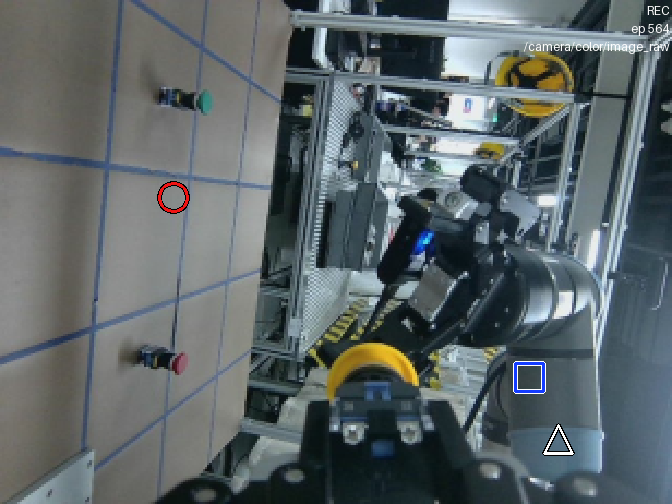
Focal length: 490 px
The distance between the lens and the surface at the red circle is 88.5 centimetres.
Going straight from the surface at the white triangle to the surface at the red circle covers 73.2 centimetres.
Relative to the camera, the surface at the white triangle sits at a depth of 39.1 centimetres.
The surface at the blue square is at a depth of 40.7 centimetres.
